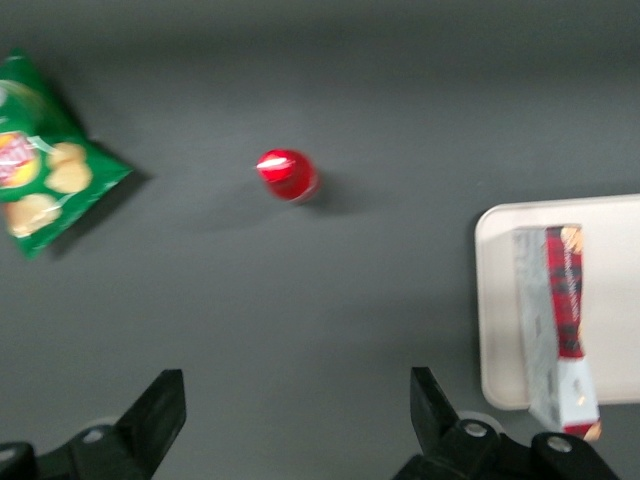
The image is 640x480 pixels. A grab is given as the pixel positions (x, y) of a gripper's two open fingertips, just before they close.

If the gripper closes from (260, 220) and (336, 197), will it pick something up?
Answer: No

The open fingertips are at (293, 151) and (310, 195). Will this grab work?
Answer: No

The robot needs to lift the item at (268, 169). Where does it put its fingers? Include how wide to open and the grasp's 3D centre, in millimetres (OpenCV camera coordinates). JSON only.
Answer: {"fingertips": [[264, 197], [311, 152]], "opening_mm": 62, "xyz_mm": [-34, -67, 371]}

